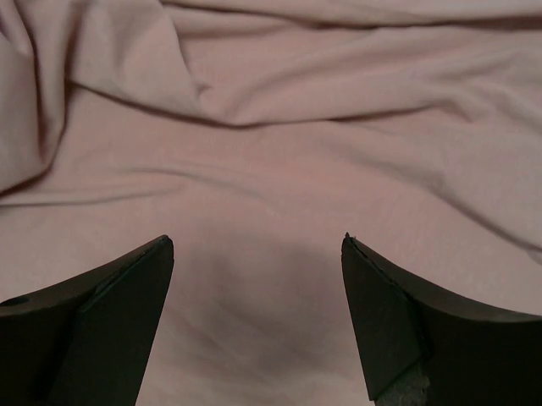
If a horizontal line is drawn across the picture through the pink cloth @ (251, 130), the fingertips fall below it.
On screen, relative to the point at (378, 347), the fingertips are higher.
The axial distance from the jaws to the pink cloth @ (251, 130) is 10 cm.
